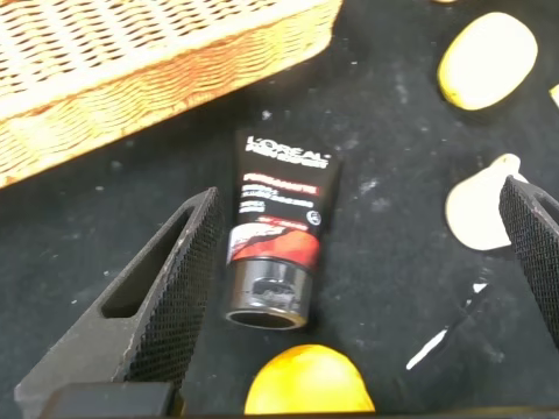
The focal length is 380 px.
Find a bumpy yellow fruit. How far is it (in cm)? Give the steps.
Location: (308, 382)
Endpoints: (256, 380), (361, 377)
Apparent size = √((361 − 256)² + (380 − 377)²) = 105 px
Physical size ≈ 5.6 cm
Depth = focal length × physical size ÷ apparent size = 380 × 5.6 ÷ 105 = 20.3 cm
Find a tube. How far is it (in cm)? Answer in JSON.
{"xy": [287, 175], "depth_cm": 24.2}
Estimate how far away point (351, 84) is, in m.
0.296
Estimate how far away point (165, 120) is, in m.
0.248
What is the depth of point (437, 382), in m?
0.256
